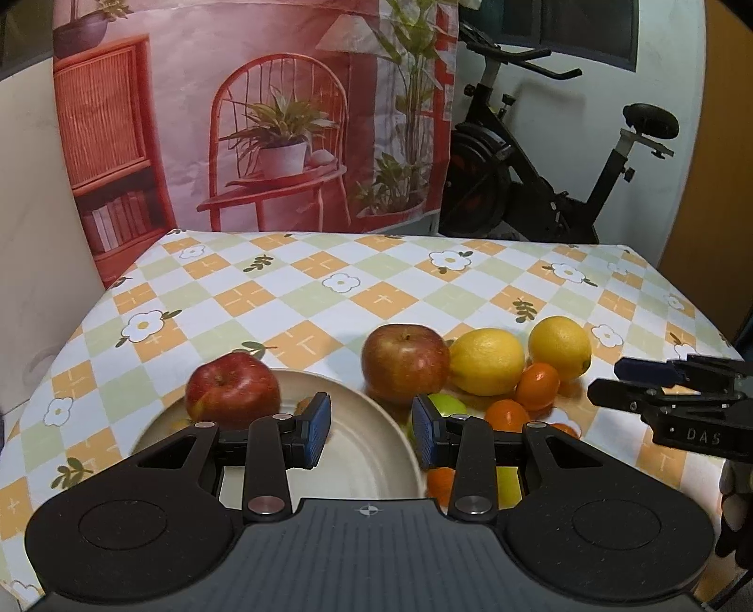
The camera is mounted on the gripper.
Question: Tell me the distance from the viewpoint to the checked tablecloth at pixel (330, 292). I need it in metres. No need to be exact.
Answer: 0.40 m

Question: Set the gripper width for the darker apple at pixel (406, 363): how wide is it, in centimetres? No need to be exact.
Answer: 6 cm

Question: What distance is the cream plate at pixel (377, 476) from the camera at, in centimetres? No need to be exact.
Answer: 22 cm

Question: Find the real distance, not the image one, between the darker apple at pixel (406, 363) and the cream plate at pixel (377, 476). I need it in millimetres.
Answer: 80 mm

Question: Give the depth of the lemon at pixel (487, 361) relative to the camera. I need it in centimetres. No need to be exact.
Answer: 26 cm

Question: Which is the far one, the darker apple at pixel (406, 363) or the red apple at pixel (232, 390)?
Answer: the darker apple

